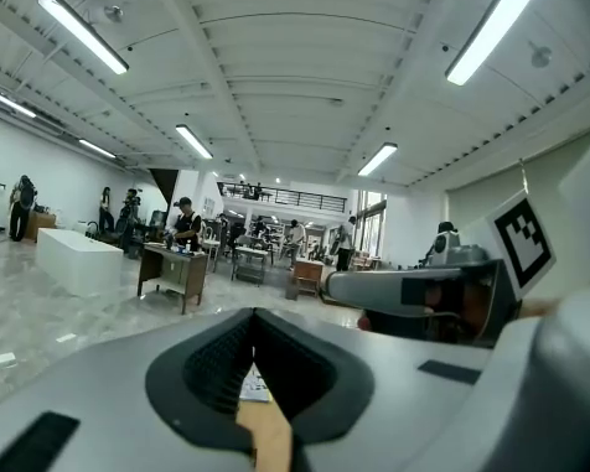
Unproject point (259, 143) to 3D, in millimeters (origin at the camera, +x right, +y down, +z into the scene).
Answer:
(-602, -1719, 3159)

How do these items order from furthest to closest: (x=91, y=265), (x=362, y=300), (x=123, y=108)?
(x=123, y=108)
(x=91, y=265)
(x=362, y=300)

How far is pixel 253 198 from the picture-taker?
4.928 meters

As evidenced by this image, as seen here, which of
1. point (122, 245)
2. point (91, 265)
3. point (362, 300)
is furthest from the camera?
point (122, 245)

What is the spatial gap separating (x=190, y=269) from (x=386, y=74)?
115.75 inches

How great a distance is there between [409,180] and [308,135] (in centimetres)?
274.5

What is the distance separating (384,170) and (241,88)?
3209 mm

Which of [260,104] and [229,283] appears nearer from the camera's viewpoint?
[260,104]

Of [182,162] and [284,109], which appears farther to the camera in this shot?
[182,162]

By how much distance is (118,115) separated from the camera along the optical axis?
6.500ft

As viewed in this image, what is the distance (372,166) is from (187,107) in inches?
119.50

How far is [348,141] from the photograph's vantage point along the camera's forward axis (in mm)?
2855

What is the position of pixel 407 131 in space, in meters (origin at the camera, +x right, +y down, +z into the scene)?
(1.653, -1.412, 2.343)

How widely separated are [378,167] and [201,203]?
421.6 centimetres

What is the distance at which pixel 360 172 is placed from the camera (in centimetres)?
332.5

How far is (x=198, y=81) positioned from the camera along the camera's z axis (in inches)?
62.35

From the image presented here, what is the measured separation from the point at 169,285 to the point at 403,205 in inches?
214.80

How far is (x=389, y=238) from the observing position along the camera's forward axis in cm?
526.9

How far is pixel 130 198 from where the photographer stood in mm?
3490

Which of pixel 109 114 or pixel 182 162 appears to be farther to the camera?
pixel 182 162

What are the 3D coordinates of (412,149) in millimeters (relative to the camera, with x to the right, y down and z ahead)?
(1966, -1348, 2759)

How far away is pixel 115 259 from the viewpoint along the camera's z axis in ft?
5.791

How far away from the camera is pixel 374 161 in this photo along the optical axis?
274.6 centimetres
